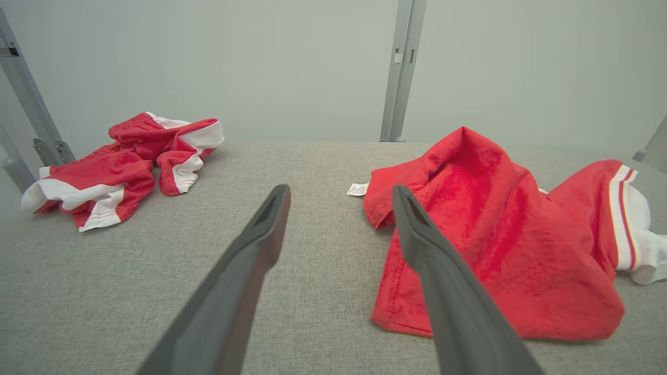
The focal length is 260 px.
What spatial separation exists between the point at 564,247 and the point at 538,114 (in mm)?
805

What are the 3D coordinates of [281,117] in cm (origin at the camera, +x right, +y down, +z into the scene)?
(-14.1, -17.3, 70.1)

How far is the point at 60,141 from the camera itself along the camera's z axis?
2.131 ft

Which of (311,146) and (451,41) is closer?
(311,146)

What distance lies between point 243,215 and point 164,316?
0.372 feet

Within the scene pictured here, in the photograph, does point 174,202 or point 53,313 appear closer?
point 53,313

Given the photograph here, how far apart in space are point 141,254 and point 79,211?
4.12 inches

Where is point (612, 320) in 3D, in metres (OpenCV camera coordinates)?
(0.200, 0.100, 0.169)

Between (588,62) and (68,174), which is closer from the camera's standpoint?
(68,174)

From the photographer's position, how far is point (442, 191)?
247mm

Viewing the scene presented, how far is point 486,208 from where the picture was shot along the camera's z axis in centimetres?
22.1

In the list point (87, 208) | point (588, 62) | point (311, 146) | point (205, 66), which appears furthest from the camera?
point (588, 62)

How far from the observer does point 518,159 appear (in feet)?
1.30

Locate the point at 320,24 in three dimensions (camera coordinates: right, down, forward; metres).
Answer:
(-0.029, -0.376, 0.607)

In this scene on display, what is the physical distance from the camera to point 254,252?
7.7 cm

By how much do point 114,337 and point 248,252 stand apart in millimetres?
177

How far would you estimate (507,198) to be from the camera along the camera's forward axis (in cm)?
22.3

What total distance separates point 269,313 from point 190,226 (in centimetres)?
12.4

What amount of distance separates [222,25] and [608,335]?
77.7cm

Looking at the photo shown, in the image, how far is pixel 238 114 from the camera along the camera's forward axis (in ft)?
2.24

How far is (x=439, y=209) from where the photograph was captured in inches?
9.29

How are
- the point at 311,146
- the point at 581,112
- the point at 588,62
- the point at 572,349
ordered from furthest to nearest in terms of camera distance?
the point at 581,112 → the point at 588,62 → the point at 311,146 → the point at 572,349

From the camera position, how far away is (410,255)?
88 millimetres
